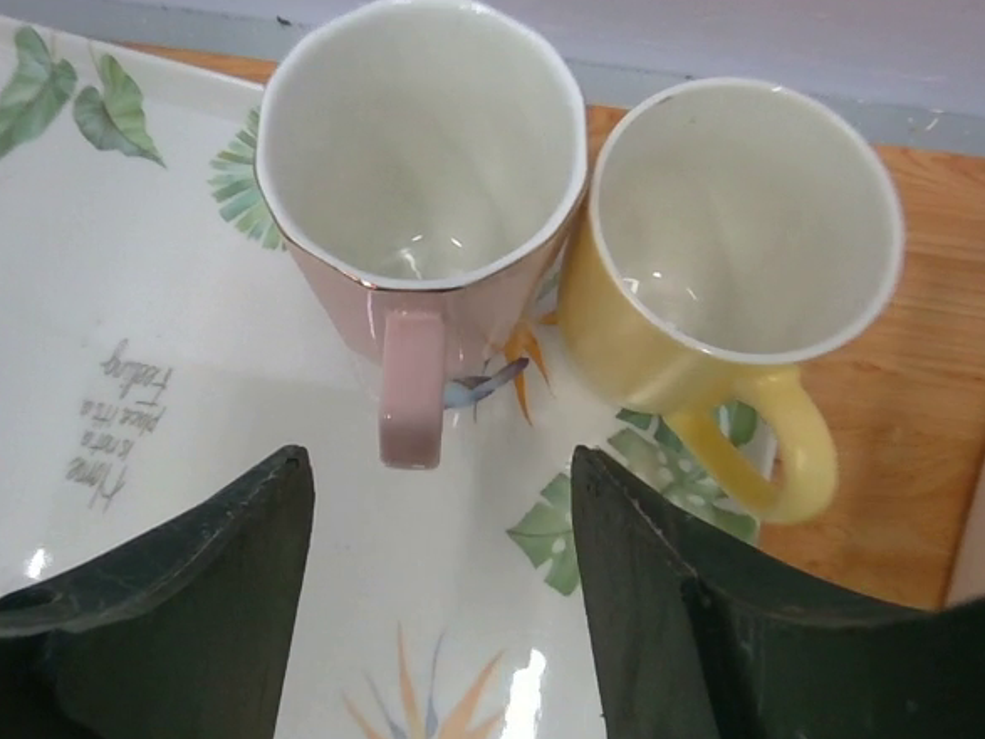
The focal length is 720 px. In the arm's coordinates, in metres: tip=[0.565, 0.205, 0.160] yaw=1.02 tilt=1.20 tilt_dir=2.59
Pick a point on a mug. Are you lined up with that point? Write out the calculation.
Mug: pixel (735, 256)
Spot straight below the gripper: (439, 525)
Gap right in the picture ≈ 0.104 m
Gap up in the picture ≈ 0.085 m
Picture right, in the arm's axes = (cos(yaw), sin(yaw)) = (cos(1.02), sin(1.02)) = (0.523, 0.852)
Picture up, in the arm's axes = (-sin(yaw), cos(yaw)) = (-0.852, 0.523)
Move = gap right * picture right + gap up * picture up = 0.104 * (0.523, 0.852) + 0.085 * (-0.852, 0.523) = (-0.018, 0.133) m
Target = tip + move = (0.565, 0.205) + (-0.018, 0.133) = (0.547, 0.338) m
Distance to move = sqrt((-0.018)^2 + 0.133^2) = 0.134 m
Lined up (within 0.02 m)? 0.134 >= 0.02, so no
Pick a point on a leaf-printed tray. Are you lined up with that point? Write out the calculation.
Leaf-printed tray: pixel (39, 340)
Spot straight below the gripper: (439, 525)
Gap right in the picture ≈ -0.158 m
Gap up in the picture ≈ 0.073 m
Picture right, in the arm's axes = (cos(yaw), sin(yaw)) = (cos(1.02), sin(1.02)) = (0.523, 0.852)
Picture up, in the arm's axes = (-sin(yaw), cos(yaw)) = (-0.852, 0.523)
Move = gap right * picture right + gap up * picture up = -0.158 * (0.523, 0.852) + 0.073 * (-0.852, 0.523) = (-0.145, -0.096) m
Target = tip + move = (0.565, 0.205) + (-0.145, -0.096) = (0.420, 0.109) m
Distance to move = sqrt((-0.145)^2 + (-0.096)^2) = 0.174 m
Lined up (within 0.02 m)? 0.174 >= 0.02, so no
